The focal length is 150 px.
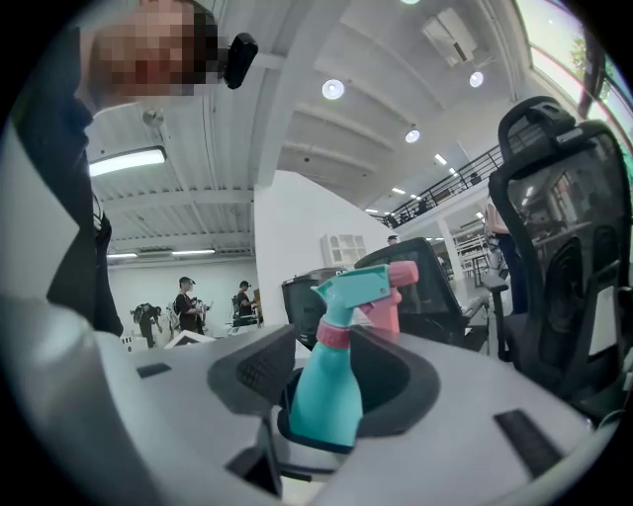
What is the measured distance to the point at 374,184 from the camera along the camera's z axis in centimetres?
541.2

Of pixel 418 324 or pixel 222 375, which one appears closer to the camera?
pixel 222 375

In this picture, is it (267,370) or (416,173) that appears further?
(416,173)

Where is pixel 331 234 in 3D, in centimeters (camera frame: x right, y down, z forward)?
(21.5, -33.2, 291.7)

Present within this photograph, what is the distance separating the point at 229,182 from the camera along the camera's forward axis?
6.744 ft

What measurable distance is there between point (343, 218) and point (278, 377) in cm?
333.2

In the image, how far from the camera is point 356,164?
4.40 metres

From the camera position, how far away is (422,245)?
1.478ft

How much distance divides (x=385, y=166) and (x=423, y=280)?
5763 millimetres

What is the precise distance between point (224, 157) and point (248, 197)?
774mm

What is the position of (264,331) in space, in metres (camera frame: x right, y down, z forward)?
(-0.037, 0.052, 0.087)

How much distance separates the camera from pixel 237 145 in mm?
1551

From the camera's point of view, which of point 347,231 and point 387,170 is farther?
point 387,170

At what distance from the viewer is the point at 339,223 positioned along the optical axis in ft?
10.33

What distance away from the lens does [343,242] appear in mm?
3040

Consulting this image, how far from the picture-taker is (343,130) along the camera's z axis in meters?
3.43

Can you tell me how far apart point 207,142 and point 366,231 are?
3418 millimetres

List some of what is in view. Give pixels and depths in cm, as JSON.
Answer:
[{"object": "pink collar", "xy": [331, 337], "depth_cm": 10.0}]
